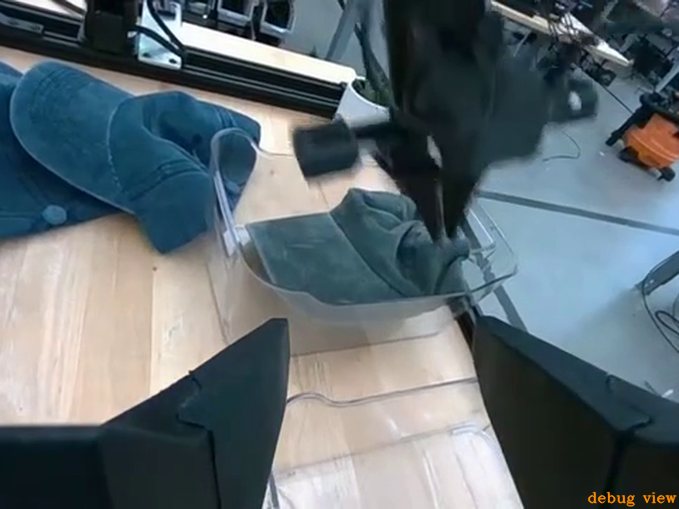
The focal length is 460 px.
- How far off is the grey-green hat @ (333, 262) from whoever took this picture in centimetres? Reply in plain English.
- The estimated depth of the grey-green hat @ (333, 262) from the camera is 36 cm.
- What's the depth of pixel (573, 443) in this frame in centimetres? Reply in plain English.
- Seen from the camera, pixel (573, 443) lies at a depth of 7 cm.
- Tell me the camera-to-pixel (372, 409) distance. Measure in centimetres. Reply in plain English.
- Measured from the camera, pixel (372, 409) is 37 cm away.
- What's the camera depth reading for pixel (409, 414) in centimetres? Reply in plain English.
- From the viewpoint of this photo, pixel (409, 414) is 38 cm away.
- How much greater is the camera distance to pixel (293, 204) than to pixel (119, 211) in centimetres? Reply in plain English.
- The difference in camera distance, pixel (293, 204) minus pixel (119, 211), is 10 cm.
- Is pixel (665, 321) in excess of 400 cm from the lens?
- No
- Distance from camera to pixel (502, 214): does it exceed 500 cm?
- No
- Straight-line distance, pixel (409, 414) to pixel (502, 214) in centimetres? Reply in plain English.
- From pixel (409, 414) to pixel (502, 214) it is 226 cm.
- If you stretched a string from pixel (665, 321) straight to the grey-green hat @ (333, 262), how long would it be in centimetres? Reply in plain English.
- Going straight from pixel (665, 321) to the grey-green hat @ (333, 262) covers 261 cm.
